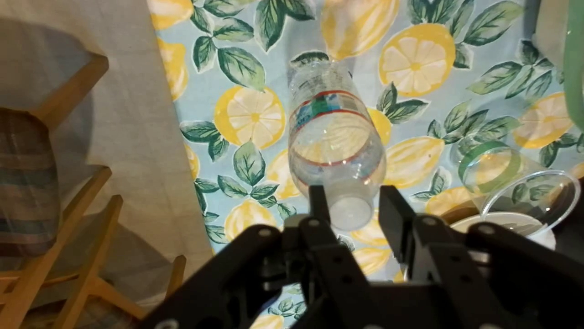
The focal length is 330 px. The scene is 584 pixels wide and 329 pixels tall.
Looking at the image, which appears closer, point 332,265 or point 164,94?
point 332,265

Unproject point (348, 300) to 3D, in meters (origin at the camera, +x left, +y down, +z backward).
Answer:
(-0.013, 0.031, -0.079)

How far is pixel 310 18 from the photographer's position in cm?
30.7

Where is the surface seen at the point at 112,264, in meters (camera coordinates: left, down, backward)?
(0.851, 0.455, -1.561)

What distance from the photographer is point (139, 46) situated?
1065 mm

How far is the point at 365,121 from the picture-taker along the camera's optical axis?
0.673 ft

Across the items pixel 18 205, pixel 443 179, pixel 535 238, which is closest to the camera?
pixel 443 179

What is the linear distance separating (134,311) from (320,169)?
1193 millimetres

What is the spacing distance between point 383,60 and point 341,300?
30.3 cm

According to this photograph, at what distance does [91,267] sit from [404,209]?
1.182 m

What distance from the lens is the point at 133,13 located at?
1013mm

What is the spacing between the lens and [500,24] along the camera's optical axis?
328mm

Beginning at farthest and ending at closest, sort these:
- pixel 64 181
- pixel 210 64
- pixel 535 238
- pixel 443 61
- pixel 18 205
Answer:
pixel 64 181
pixel 18 205
pixel 535 238
pixel 443 61
pixel 210 64

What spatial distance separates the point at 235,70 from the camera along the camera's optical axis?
12.83 inches

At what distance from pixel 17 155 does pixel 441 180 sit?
31.66 inches

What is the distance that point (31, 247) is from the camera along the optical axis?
2.741 ft

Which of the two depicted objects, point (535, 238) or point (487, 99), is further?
point (535, 238)

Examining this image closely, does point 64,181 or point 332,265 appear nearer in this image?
point 332,265

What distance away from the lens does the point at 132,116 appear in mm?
1180

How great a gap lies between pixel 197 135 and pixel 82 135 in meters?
1.051

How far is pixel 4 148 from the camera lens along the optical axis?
2.217 ft

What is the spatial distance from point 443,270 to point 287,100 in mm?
279

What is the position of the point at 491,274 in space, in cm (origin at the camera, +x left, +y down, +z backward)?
(-7.0, 3.8, -11.9)
